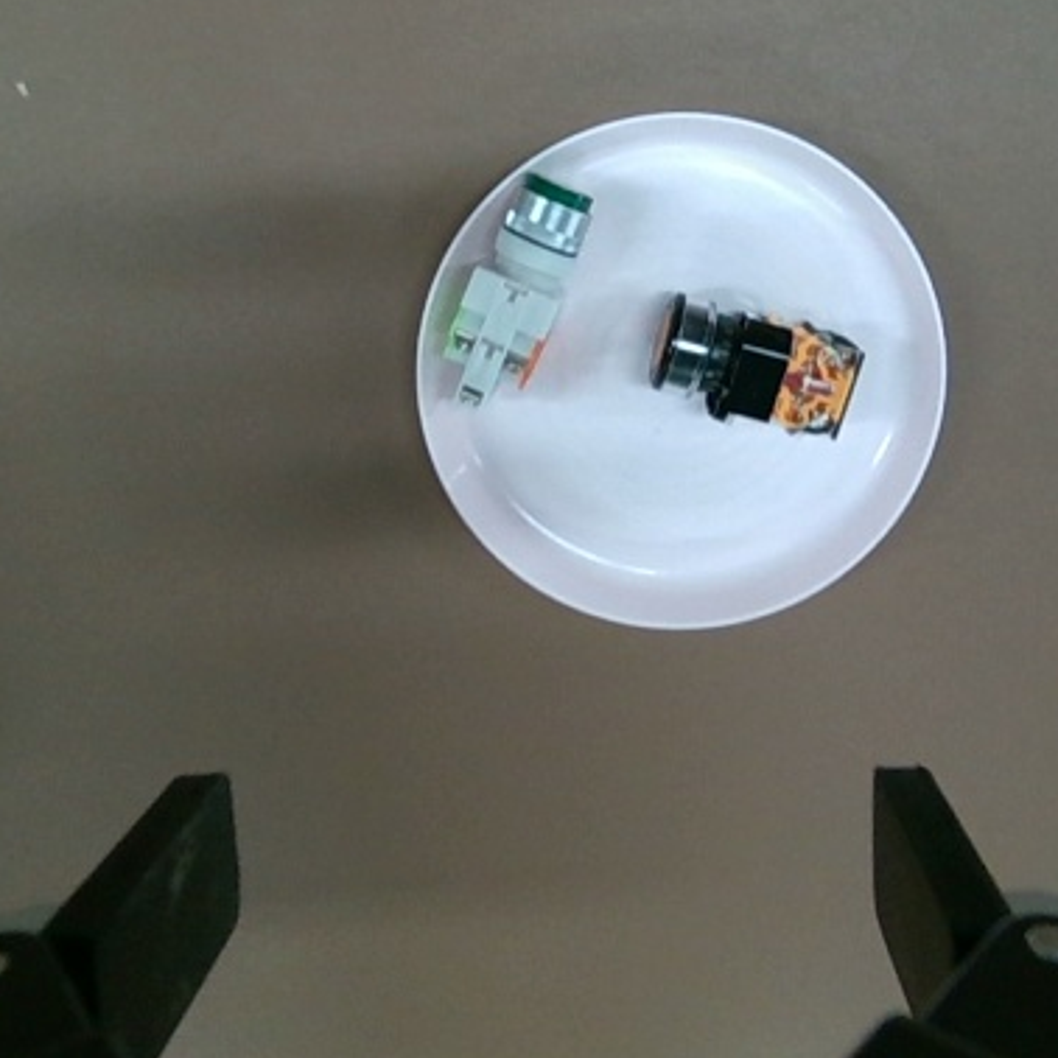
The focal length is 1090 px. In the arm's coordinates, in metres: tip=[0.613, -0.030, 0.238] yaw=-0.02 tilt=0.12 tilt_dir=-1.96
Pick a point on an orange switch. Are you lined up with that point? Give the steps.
Orange switch: pixel (754, 365)
Where the gripper would land: (616, 412)
Gap right in the image: about 0.048 m
Gap up in the image: about 0.023 m
Image right, in the arm's axes = (cos(yaw), sin(yaw)) = (cos(-0.02), sin(-0.02)) = (1.000, -0.020)
Image up, in the arm's axes = (-sin(yaw), cos(yaw)) = (0.020, 1.000)
Move = gap right * image right + gap up * image up = 0.048 * (1.000, -0.020) + 0.023 * (0.020, 1.000) = (0.048, 0.022) m
Goal = tip + move = (0.613, -0.030) + (0.048, 0.022) = (0.661, -0.008) m
Length of the move = sqrt(0.048^2 + 0.022^2) = 0.053 m
Lined up (within 0.02 m)? 0.053 >= 0.02, so no
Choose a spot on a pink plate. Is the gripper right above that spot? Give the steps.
Pink plate: pixel (563, 519)
Where the gripper would land: (616, 412)
Gap right in the image: about -0.020 m
Gap up in the image: about -0.041 m
Image right, in the arm's axes = (cos(yaw), sin(yaw)) = (cos(-0.02), sin(-0.02)) = (1.000, -0.020)
Image up, in the arm's axes = (-sin(yaw), cos(yaw)) = (0.020, 1.000)
Move = gap right * image right + gap up * image up = -0.020 * (1.000, -0.020) + (-0.041) * (0.020, 1.000) = (-0.021, -0.041) m
Goal = tip + move = (0.613, -0.030) + (-0.021, -0.041) = (0.592, -0.071) m
Length of the move = sqrt((-0.021)^2 + (-0.041)^2) = 0.046 m
Lined up (within 0.02 m)? 0.046 >= 0.02, so no
